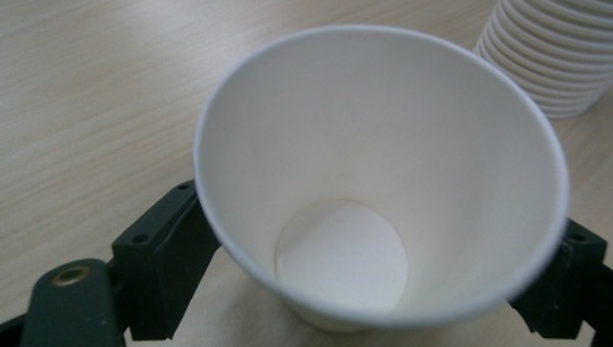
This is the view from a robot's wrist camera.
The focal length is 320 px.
Input: Estimate depth: the surface at (x=349, y=332).
1. 11.6 cm
2. 5.6 cm
Output: 1
Input: Would the surface at (x=598, y=36) be farther from the viewpoint than the surface at (x=104, y=78)?
1. No
2. Yes
Output: 1
Input: Need depth of the surface at (x=436, y=9) from the camera.
1. 46.9 cm
2. 12.7 cm
3. 24.4 cm
4. 6.6 cm
Output: 3
